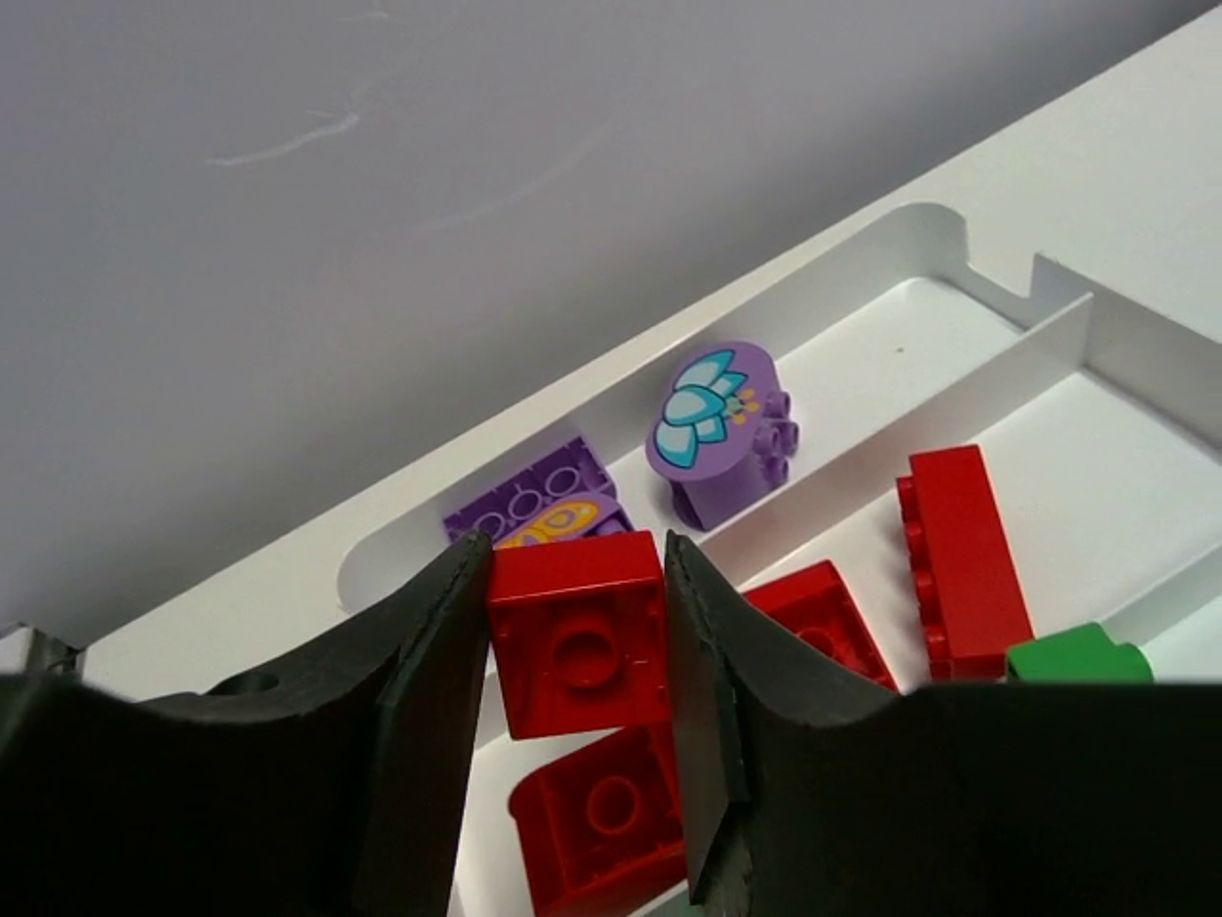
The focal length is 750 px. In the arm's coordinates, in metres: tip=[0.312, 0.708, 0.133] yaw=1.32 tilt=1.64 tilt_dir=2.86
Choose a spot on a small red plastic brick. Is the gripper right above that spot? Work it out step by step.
Small red plastic brick: pixel (575, 606)
Where the gripper would land: (579, 553)
Gap right in the image ≈ 0.003 m
Gap up in the image ≈ -0.019 m
Image right, in the arm's axes = (cos(yaw), sin(yaw)) = (cos(1.32), sin(1.32)) = (0.248, 0.969)
Image up, in the arm's axes = (-sin(yaw), cos(yaw)) = (-0.969, 0.248)
Move = gap right · image right + gap up · image up = 0.003 · (0.248, 0.969) + (-0.019) · (-0.969, 0.248) = (0.019, -0.002) m
Goal = tip + move = (0.312, 0.708) + (0.019, -0.002) = (0.331, 0.706) m
Distance to move = √(0.019² + (-0.002)²) = 0.019 m
Lined up (within 0.02 m)? 0.019 < 0.02, so yes
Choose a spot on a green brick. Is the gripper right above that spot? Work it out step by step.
Green brick: pixel (1079, 654)
Where the gripper would land: (579, 553)
Gap right in the image ≈ 0.089 m
Gap up in the image ≈ -0.016 m
Image right, in the arm's axes = (cos(yaw), sin(yaw)) = (cos(1.32), sin(1.32)) = (0.248, 0.969)
Image up, in the arm's axes = (-sin(yaw), cos(yaw)) = (-0.969, 0.248)
Move = gap right · image right + gap up · image up = 0.089 · (0.248, 0.969) + (-0.016) · (-0.969, 0.248) = (0.038, 0.082) m
Goal = tip + move = (0.312, 0.708) + (0.038, 0.082) = (0.350, 0.790) m
Distance to move = √(0.038² + 0.082²) = 0.090 m
Lined up (within 0.02 m)? 0.090 ≥ 0.02, so no
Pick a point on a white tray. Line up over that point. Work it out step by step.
White tray: pixel (1089, 400)
Where the gripper would land: (579, 553)
Gap right in the image ≈ 0.138 m
Gap up in the image ≈ 0.091 m
Image right, in the arm's axes = (cos(yaw), sin(yaw)) = (cos(1.32), sin(1.32)) = (0.248, 0.969)
Image up, in the arm's axes = (-sin(yaw), cos(yaw)) = (-0.969, 0.248)
Move = gap right · image right + gap up · image up = 0.138 · (0.248, 0.969) + 0.091 · (-0.969, 0.248) = (-0.054, 0.156) m
Goal = tip + move = (0.312, 0.708) + (-0.054, 0.156) = (0.258, 0.864) m
Distance to move = √((-0.054)² + 0.156²) = 0.165 m
Lined up before moving (within 0.02 m)? 0.165 ≥ 0.02, so no
